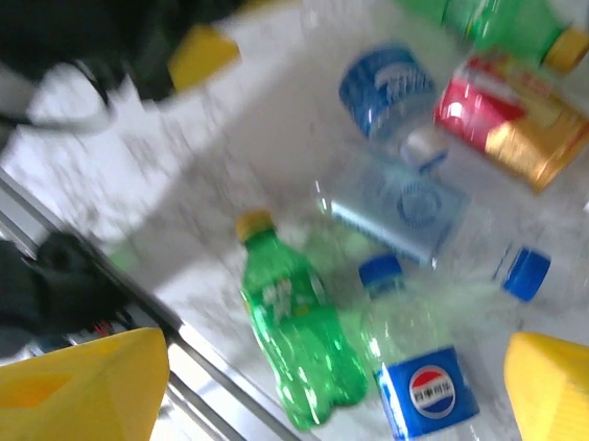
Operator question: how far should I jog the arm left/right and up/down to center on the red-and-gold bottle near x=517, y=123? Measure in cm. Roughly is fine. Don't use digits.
right: eleven centimetres, up: one centimetre
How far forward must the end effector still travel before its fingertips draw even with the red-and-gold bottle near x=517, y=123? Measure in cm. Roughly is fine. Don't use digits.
eighteen centimetres
